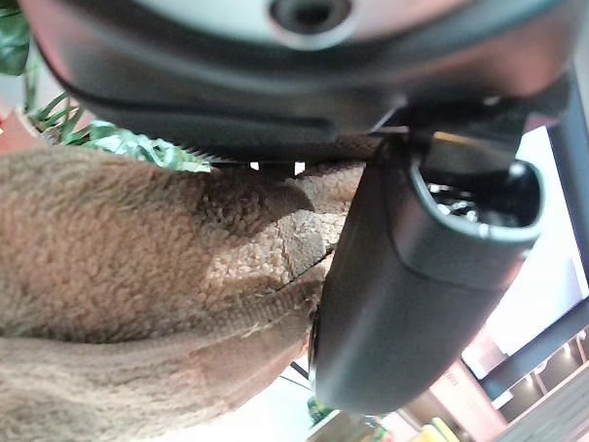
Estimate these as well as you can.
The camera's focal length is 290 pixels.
Q1. At what distance from the camera does pixel 436,350 appear?
A1. ~2.6 inches

Q2. Using depth, how far is pixel 291,302 from pixel 270,54?
A2. ~2.1 inches

Q3. Give the depth of pixel 291,256 relative to the camera.
A3. ~3.0 inches

Q4. What's the z-distance of pixel 291,302 from the camera?
A4. ~2.9 inches

Q5. camera to pixel 37,267 distance pls
A5. ~2.7 inches

Q6. Find the depth of pixel 270,54.
A6. ~1.9 inches

Q7. Depth of pixel 390,315 from the viewer?
A7. ~2.5 inches

Q8. I want to know how far pixel 103,134 is from the camera.
A8. ~29.8 inches

